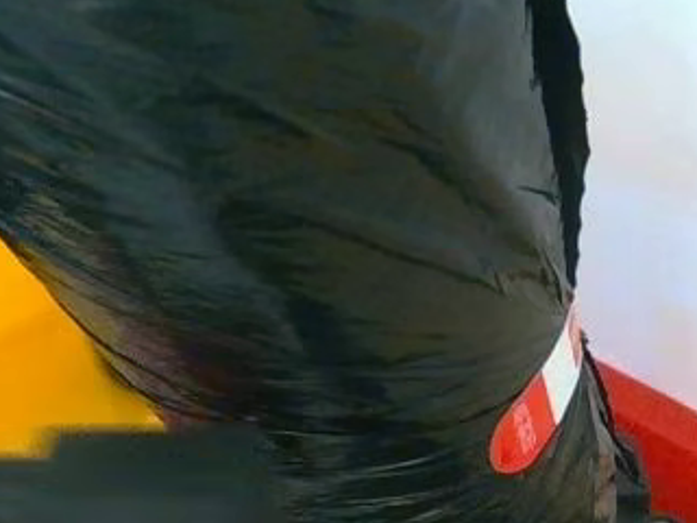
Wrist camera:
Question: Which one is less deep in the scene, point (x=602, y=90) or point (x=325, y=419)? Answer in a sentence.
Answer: Point (x=325, y=419) is closer to the camera.

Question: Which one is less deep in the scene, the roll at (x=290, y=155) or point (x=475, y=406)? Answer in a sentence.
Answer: The roll at (x=290, y=155) is closer to the camera.

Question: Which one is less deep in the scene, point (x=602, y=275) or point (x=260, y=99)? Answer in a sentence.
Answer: Point (x=260, y=99) is closer to the camera.

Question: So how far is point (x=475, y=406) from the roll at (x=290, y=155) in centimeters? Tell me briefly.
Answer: Best guess: 4cm.

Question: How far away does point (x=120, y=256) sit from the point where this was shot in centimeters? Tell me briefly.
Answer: Roughly 7cm.

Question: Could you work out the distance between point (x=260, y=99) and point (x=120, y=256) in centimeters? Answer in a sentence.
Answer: They're about 2cm apart.

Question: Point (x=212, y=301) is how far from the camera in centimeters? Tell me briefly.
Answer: 8cm, roughly.

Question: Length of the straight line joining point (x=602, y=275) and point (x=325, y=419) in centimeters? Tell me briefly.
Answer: About 20cm apart.

